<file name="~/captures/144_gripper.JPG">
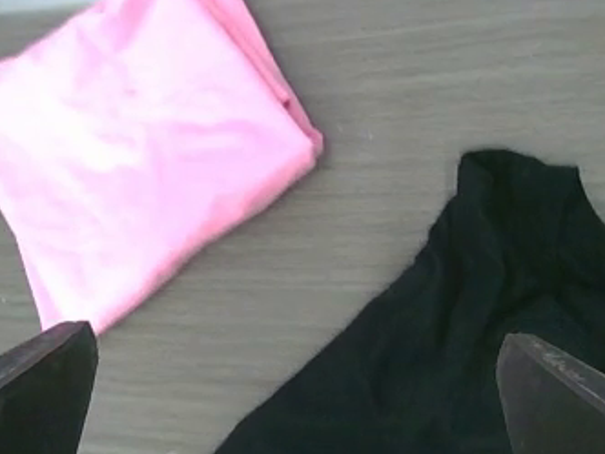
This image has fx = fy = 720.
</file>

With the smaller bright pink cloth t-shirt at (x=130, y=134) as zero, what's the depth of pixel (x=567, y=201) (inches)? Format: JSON {"result_in": -3.0}
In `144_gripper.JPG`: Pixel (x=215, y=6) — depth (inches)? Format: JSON {"result_in": 18.7}
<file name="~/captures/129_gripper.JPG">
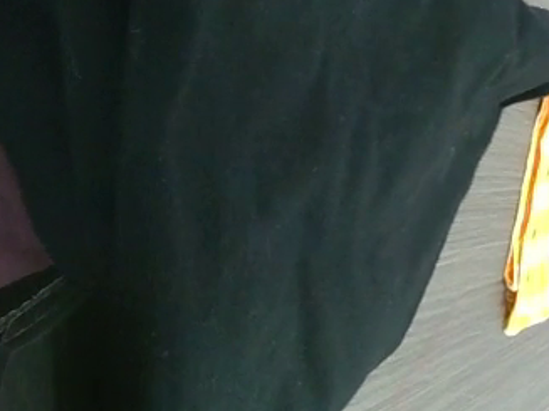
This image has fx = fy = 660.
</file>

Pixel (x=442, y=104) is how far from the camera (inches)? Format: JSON {"result_in": 6.9}
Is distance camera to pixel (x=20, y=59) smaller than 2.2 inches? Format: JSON {"result": false}
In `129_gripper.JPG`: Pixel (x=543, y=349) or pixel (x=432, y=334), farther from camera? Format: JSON {"result": "pixel (x=543, y=349)"}
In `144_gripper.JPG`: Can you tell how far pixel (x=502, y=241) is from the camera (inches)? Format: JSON {"result_in": 16.0}
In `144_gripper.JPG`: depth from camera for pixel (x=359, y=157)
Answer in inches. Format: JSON {"result_in": 17.8}
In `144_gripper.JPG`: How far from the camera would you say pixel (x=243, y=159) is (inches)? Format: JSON {"result_in": 17.3}
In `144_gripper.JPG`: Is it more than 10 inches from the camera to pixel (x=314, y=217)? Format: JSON {"result": true}
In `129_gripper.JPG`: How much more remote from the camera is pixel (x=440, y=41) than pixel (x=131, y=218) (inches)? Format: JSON {"result_in": 2.0}
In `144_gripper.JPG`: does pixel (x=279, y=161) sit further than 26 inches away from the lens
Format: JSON {"result": false}
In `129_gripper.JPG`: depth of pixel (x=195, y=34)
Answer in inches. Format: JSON {"result_in": 4.4}
